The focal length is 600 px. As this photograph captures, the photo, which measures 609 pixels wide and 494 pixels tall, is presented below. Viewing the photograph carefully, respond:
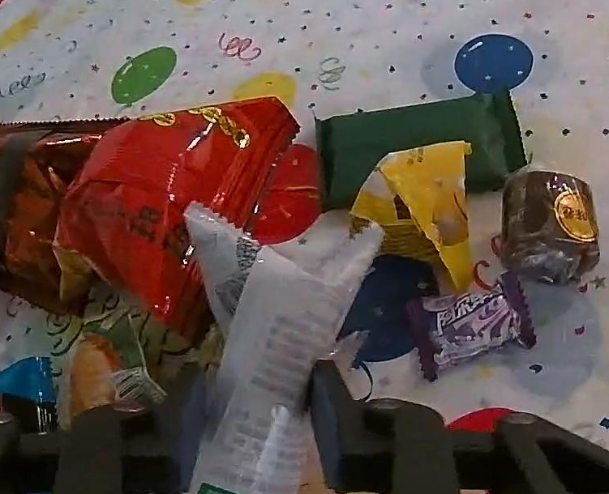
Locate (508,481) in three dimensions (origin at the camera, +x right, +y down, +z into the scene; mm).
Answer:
(30, 34, 80)

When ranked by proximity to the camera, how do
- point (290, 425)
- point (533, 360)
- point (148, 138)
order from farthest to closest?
point (148, 138) → point (533, 360) → point (290, 425)

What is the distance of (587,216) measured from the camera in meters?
0.19

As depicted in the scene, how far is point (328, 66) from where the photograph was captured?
29.8cm

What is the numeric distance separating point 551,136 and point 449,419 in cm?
12.7

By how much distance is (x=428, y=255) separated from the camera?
0.20 m

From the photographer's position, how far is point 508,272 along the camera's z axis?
0.652 feet

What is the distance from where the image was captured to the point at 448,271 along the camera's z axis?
19.8 cm

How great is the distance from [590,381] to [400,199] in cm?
8.5

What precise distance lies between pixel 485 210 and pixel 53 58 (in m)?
0.32

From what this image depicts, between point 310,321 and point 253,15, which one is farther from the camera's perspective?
point 253,15

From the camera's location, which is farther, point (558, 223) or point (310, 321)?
point (558, 223)

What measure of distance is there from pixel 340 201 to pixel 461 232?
0.06 metres

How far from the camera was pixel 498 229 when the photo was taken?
8.55 inches

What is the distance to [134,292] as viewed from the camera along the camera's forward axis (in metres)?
0.19

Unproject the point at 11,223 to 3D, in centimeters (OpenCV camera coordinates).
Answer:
(-12.5, -1.0, 23.8)

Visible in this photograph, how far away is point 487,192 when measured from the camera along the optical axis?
22.7 centimetres

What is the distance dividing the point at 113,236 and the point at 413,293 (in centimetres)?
10.6

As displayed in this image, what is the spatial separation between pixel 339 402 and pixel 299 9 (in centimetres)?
28.1

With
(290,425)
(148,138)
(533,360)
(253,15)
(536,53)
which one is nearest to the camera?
(290,425)

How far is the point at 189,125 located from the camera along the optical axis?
21.3 centimetres

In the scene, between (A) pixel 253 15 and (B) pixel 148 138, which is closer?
(B) pixel 148 138

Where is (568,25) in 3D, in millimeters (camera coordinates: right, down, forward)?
(135, -110, 271)
